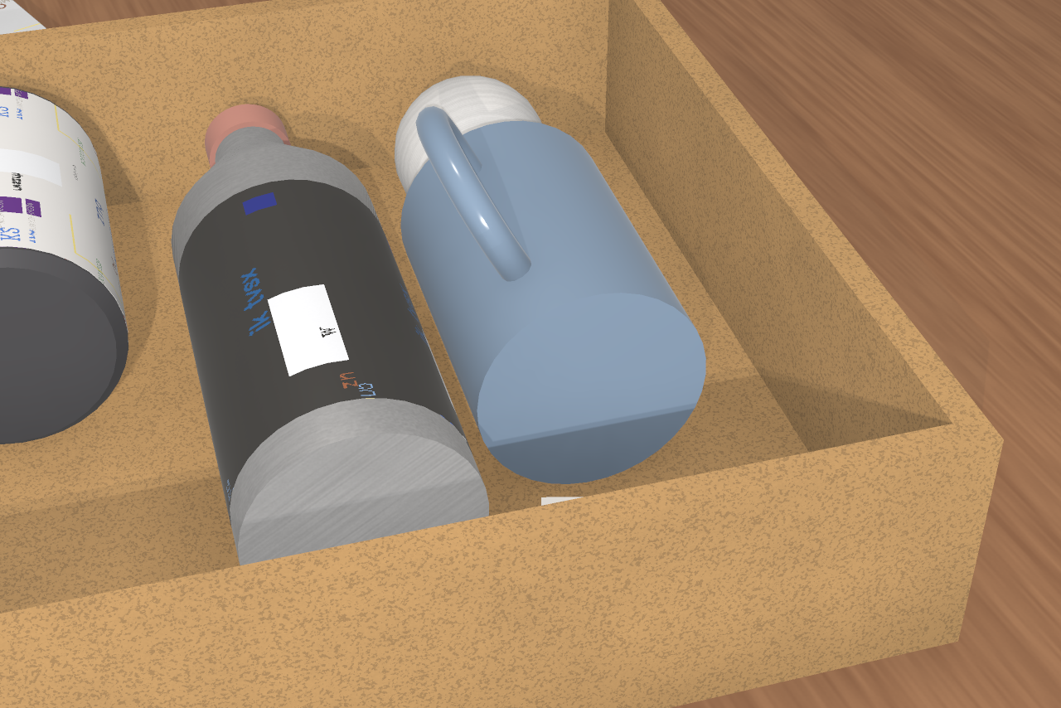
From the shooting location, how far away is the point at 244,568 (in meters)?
0.394

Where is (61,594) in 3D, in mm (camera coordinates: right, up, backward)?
(-135, -69, -487)

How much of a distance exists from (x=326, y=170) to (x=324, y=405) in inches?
4.94

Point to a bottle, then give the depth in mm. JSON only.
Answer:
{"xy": [311, 353], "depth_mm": 464}

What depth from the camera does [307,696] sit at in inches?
16.31

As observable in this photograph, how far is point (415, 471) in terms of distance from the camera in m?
0.449

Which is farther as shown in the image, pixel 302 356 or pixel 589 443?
pixel 589 443

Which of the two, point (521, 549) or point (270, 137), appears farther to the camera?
point (270, 137)

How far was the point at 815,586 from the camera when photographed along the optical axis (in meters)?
0.444

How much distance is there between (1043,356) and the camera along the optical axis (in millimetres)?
579

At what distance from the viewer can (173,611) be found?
1.262ft

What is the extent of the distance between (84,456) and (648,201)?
0.238 metres

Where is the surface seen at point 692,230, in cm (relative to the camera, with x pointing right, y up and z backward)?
(5.8, 4.4, -60.8)

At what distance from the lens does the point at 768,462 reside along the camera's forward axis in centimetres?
42.4

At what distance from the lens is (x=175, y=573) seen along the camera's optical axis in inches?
19.42

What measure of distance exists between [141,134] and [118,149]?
0.034ft

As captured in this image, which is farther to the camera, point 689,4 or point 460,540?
point 689,4

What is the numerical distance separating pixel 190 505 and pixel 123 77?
0.185m
